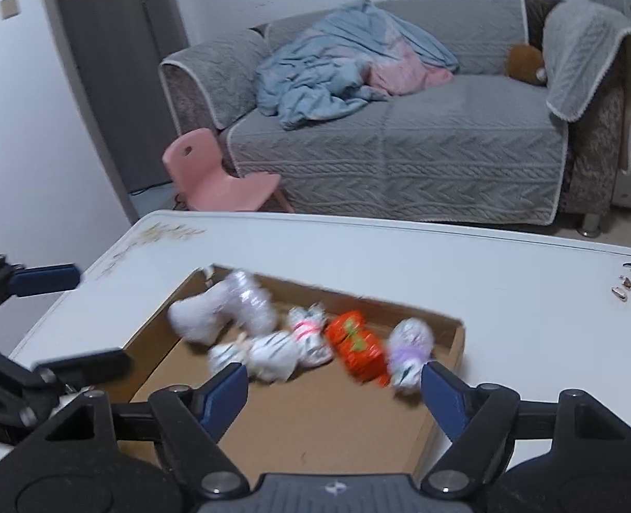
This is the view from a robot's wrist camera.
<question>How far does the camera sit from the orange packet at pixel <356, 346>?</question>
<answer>About 31.9 cm.</answer>
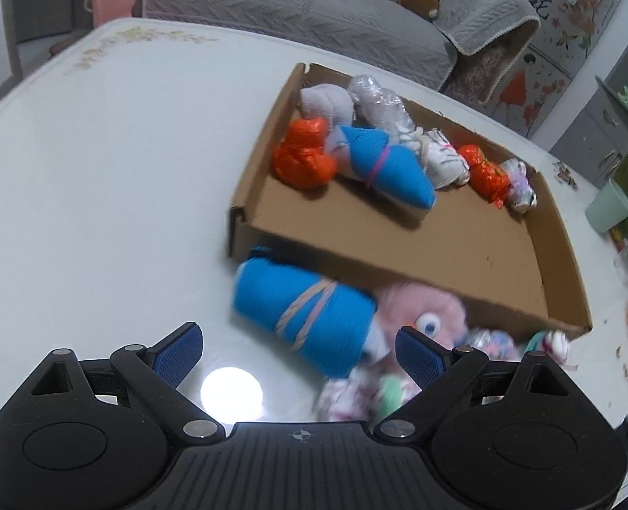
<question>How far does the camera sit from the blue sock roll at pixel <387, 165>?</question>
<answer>About 24.9 cm.</answer>
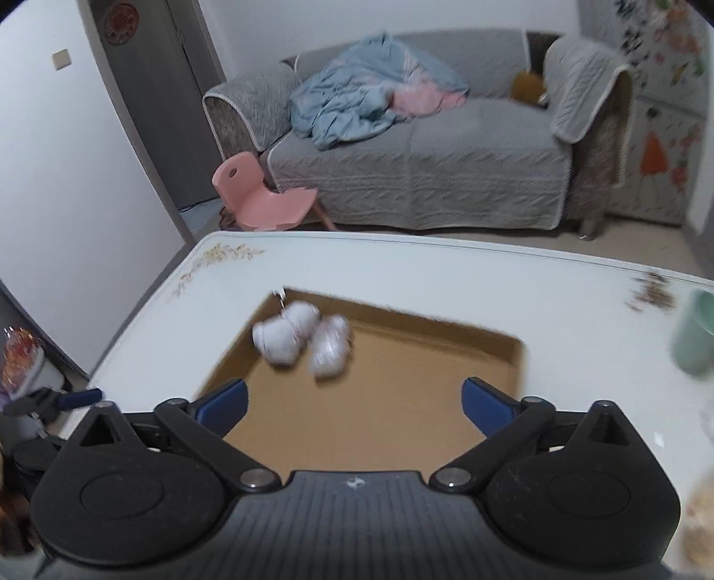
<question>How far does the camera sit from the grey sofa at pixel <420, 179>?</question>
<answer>About 107.9 cm.</answer>
